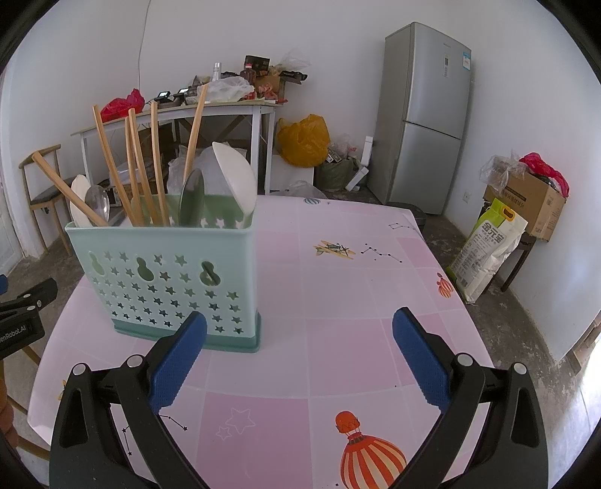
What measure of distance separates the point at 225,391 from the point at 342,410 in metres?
0.111

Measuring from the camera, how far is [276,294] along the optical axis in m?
0.297

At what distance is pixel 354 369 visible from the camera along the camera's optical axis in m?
0.215

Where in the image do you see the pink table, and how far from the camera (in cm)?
[338,301], 29.6 cm

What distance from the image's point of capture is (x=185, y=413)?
0.503 ft

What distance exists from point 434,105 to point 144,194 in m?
1.914

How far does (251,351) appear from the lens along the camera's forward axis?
22.1 centimetres

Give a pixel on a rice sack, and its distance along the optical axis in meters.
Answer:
(485,248), 0.880 meters

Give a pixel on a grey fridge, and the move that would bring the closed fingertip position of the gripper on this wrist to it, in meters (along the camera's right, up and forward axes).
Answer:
(425, 117), offset (0.953, 1.029, 1.211)

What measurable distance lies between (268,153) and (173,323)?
1.371 m

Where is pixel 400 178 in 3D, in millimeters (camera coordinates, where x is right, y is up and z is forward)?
(806, 556, 1643)

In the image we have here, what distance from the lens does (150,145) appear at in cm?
145.6

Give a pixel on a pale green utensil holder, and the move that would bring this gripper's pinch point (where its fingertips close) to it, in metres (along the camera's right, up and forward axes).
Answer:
[169,286], offset (-0.108, 0.006, 0.041)

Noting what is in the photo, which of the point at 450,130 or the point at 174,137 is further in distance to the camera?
the point at 174,137

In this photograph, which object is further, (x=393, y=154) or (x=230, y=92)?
(x=393, y=154)

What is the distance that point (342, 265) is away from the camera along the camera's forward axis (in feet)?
1.184

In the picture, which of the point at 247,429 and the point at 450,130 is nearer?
the point at 247,429

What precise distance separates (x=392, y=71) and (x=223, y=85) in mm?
1501

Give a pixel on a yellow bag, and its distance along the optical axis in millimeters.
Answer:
(304, 141), 1589 millimeters

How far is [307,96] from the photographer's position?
1.757 m

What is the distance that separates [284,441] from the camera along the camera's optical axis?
148 mm

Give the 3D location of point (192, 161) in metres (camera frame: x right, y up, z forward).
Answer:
(-0.090, 0.075, 0.173)
